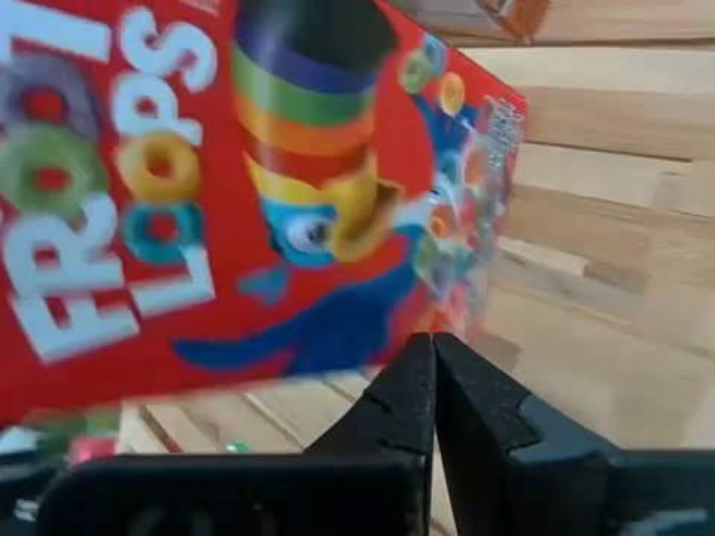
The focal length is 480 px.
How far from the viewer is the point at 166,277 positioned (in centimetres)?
6.9

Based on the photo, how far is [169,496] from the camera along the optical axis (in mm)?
37

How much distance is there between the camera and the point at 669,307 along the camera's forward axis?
10.6 centimetres

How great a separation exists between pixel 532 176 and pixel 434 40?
51 mm

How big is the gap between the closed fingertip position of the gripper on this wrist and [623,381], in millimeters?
46

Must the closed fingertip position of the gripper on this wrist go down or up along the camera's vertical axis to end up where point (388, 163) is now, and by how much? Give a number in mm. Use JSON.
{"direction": "up", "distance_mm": 39}

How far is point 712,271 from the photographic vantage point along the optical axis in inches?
3.97

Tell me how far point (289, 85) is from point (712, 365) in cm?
10.3

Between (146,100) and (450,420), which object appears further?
(450,420)

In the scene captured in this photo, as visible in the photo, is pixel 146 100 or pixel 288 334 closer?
pixel 146 100

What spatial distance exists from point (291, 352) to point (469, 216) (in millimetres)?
59

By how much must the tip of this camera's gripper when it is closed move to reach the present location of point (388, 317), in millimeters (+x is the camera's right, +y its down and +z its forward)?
(-11, -8, -4)

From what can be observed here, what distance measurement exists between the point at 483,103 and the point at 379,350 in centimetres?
6.4

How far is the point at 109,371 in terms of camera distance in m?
0.07

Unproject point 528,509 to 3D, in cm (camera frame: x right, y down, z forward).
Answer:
(1.9, 2.6, 5.1)

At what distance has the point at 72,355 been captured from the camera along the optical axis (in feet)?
0.20

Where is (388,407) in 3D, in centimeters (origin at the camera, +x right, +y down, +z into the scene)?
(0.4, 2.0, 7.0)

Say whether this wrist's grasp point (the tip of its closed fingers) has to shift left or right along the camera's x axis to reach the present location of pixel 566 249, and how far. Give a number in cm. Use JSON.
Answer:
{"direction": "right", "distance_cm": 3.7}

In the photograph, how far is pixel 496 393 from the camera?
0.07 meters

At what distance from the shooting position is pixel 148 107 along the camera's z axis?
63 mm

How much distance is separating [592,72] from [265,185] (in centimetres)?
9.7

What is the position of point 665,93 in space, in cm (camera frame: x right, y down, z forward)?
(7.3, -4.2, 11.1)

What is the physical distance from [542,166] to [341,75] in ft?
0.23

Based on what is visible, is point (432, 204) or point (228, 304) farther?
point (432, 204)

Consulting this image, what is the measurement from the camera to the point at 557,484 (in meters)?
0.04

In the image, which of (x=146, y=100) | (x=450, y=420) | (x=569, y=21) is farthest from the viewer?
(x=569, y=21)

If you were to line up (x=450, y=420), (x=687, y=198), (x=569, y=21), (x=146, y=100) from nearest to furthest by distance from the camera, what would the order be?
(x=146, y=100) < (x=450, y=420) < (x=687, y=198) < (x=569, y=21)
